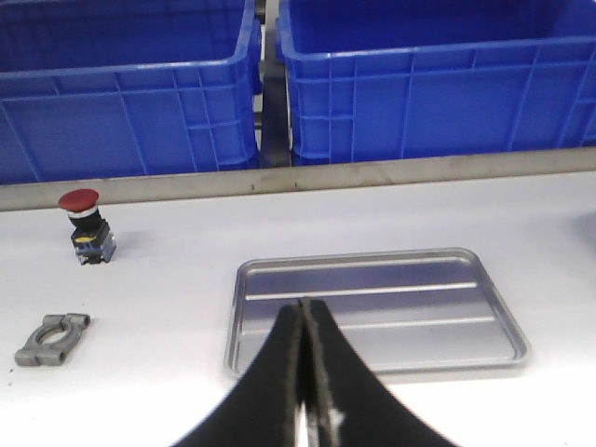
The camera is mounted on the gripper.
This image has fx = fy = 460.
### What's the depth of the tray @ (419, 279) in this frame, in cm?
Looks like 44.0 centimeters.

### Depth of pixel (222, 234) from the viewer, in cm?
About 53.0 centimeters from the camera.

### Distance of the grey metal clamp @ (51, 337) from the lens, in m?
Looks like 0.405 meters.

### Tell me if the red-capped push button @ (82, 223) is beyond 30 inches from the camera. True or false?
false

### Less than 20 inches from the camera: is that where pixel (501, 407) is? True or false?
true

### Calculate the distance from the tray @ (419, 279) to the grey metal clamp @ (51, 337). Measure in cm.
It's about 33.7 centimeters.

